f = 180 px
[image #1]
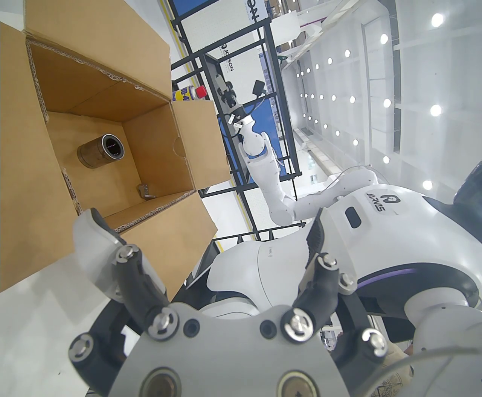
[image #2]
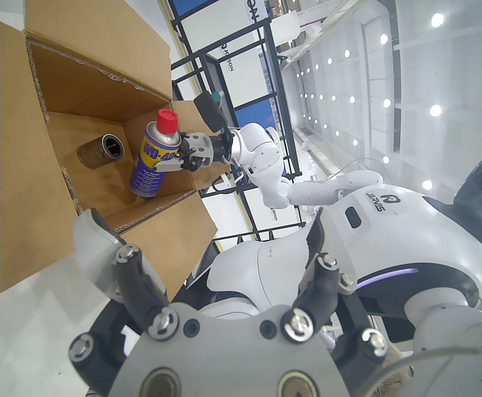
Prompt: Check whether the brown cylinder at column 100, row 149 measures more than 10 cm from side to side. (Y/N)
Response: N

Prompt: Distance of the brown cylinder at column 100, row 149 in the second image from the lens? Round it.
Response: 32 cm

